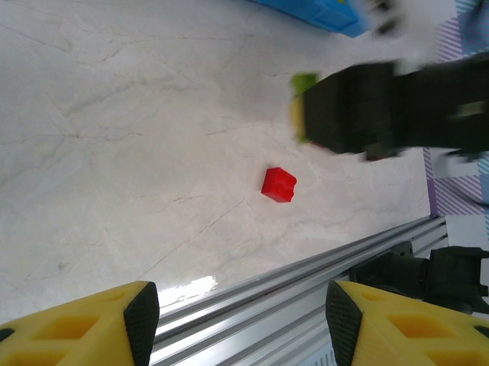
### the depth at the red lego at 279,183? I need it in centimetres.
Somewhere near 33.9 centimetres.

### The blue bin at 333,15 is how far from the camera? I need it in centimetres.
Around 38.9 centimetres.

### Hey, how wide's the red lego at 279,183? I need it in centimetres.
Somewhere near 3.5 centimetres.

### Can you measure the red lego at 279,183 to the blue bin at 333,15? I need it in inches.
The distance is about 9.4 inches.

